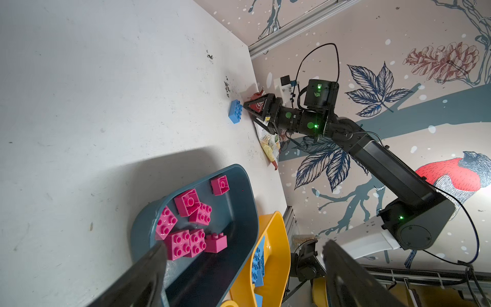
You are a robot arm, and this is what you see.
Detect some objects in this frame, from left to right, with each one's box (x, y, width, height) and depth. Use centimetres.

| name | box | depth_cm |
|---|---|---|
| dark teal plastic bin | [131, 164, 128, 143] | 28.4 |
| pink toy brick | [155, 206, 22, 34] | 24.6 |
| pink toy brick | [164, 230, 27, 30] | 25.1 |
| pink toy brick | [174, 189, 26, 28] | 27.9 |
| pink toy brick | [184, 229, 22, 28] | 28.4 |
| pink toy brick | [189, 203, 23, 23] | 30.1 |
| pink toy brick | [205, 233, 22, 20] | 30.6 |
| pink toy brick | [211, 176, 18, 20] | 36.3 |

